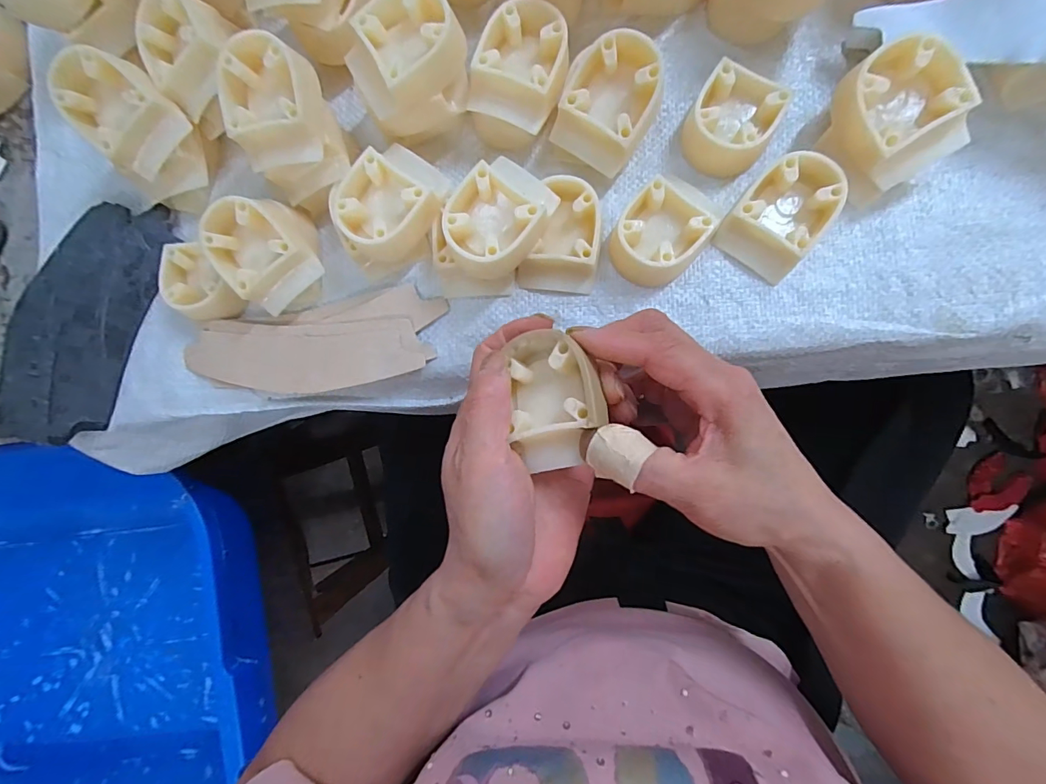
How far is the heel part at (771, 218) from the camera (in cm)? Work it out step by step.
Opposite edges: (829, 158), (741, 264)
Real span ≈ 7.5 cm
Span in the image = sqrt((829 - 741)^2 + (264 - 158)^2) = 138 px
Focal length ≈ 460 px
Depth = focal length * real span / span in the image = 460 * 7.5 / 138 = 25.0 cm
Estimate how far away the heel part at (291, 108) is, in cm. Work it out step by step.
Opposite edges: (242, 31), (317, 206)
Real span ≈ 10.7 cm
Span in the image = sqrt((317 - 242)^2 + (206 - 31)^2) = 190 px
Depth = focal length * real span / span in the image = 460 * 10.7 / 190 = 25.9 cm
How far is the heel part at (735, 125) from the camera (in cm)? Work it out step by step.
Opposite edges: (757, 74), (703, 173)
Real span ≈ 6.4 cm
Span in the image = sqrt((757 - 703)^2 + (173 - 74)^2) = 113 px
Depth = focal length * real span / span in the image = 460 * 6.4 / 113 = 26.1 cm
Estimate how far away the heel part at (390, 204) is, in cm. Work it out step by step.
Opposite edges: (419, 157), (348, 253)
Real span ≈ 7.0 cm
Span in the image = sqrt((419 - 348)^2 + (253 - 157)^2) = 119 px
Depth = focal length * real span / span in the image = 460 * 7.0 / 119 = 27.1 cm
